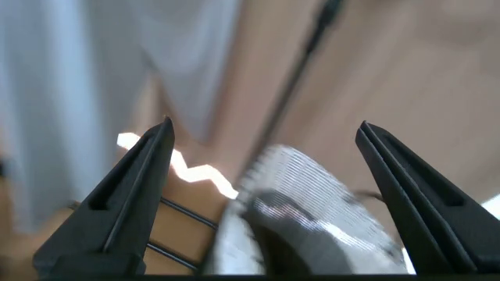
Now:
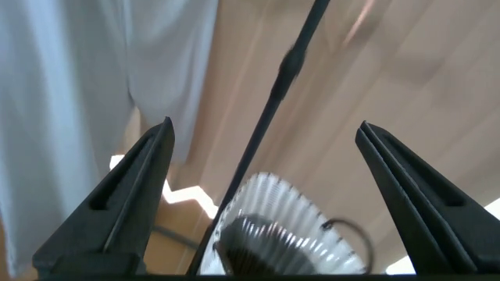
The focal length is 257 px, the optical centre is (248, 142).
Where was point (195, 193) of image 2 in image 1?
[211, 173]
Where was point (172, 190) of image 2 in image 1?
[188, 166]
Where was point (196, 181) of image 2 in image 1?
[211, 160]
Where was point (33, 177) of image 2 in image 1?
[51, 141]
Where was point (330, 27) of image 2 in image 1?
out of view
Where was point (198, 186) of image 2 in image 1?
[213, 165]
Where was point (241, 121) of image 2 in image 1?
[259, 96]
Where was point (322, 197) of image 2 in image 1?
[340, 178]
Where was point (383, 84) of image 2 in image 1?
[413, 53]
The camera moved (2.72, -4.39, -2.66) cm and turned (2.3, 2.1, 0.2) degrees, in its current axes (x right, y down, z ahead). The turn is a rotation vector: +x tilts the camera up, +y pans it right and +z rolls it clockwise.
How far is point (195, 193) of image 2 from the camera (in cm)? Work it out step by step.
Same point in image 1: (211, 173)
Lens distortion: small
Without the rotation = (211, 173) rotated by (-2.3, -2.1, -0.2) degrees = (201, 184)
Parallax in y = 184 - 193 = -9 px, too small to triangulate
Estimated depth ~ 102.0 cm
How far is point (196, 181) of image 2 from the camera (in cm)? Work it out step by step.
Same point in image 1: (211, 160)
Lens distortion: small
Without the rotation = (211, 160) rotated by (-2.3, -2.1, -0.2) degrees = (201, 171)
Parallax in y = 171 - 181 = -10 px
Pixels from centre = 171 - 142 = 29 px
Depth = (focal length * move down - pixels from centre * move ahead) / parallax = (257 * (-4.39) - 29 * (-2.66)) / (-10) = (-1128.23 - (-77.14)) / (-10) = -1051.09 / (-10) = 105.1 cm
